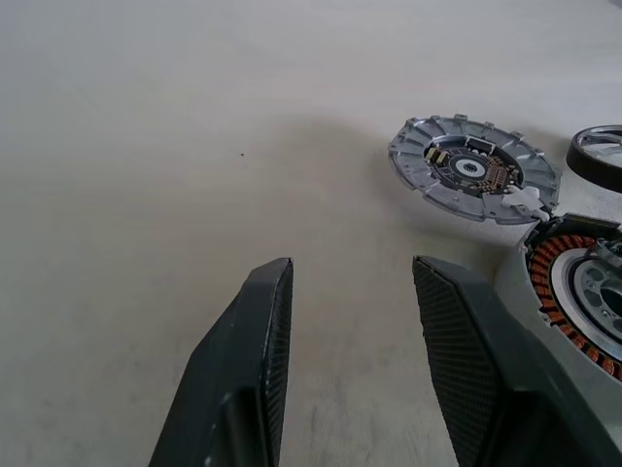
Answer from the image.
Q: Check if the point at (x=242, y=312) is closer to camera than the point at (x=91, y=343).
[1] No
[2] Yes
A: 2
Q: Check if the point at (x=364, y=220) is closer to camera than the point at (x=16, y=449).
[1] Yes
[2] No
A: 2
Q: Check if the point at (x=268, y=357) is closer to camera than the point at (x=356, y=128).
[1] No
[2] Yes
A: 2
